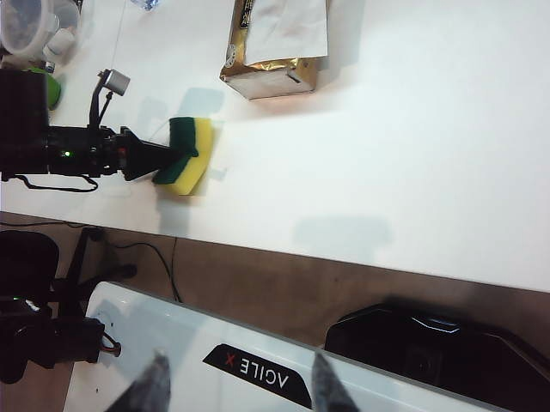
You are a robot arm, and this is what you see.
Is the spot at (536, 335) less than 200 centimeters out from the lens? Yes.
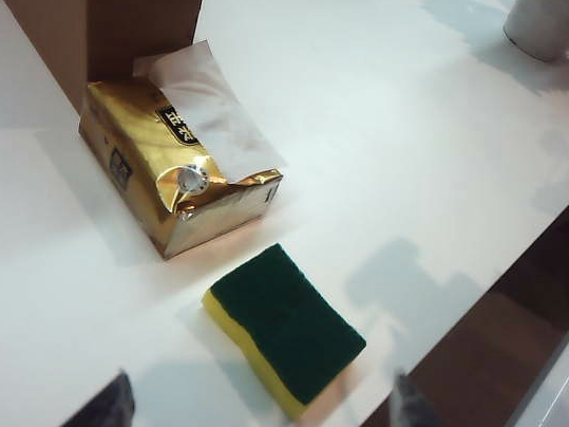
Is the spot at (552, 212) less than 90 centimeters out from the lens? Yes.
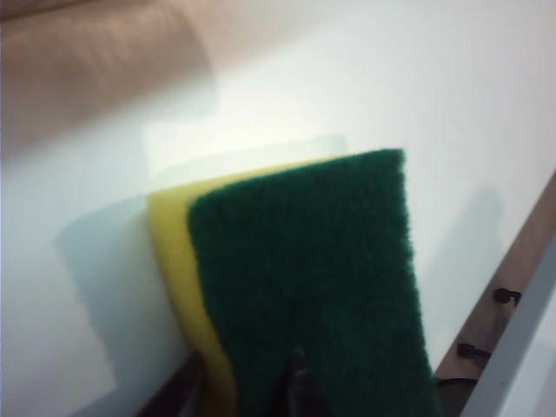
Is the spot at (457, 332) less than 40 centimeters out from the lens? Yes.
